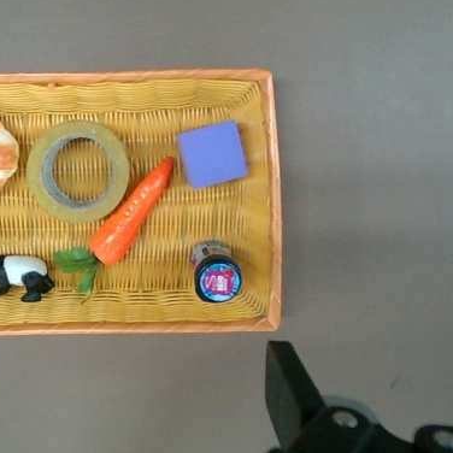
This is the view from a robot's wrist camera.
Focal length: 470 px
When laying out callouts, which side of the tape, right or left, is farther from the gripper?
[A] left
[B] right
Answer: [A] left
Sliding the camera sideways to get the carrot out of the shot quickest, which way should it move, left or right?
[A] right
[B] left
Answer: [A] right
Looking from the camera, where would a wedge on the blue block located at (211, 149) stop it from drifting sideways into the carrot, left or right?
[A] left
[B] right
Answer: [A] left
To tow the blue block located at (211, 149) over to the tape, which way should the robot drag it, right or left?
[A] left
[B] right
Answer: [A] left
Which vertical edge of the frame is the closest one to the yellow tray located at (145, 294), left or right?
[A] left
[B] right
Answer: [A] left
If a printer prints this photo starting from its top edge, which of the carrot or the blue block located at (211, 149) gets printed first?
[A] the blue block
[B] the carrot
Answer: [A] the blue block
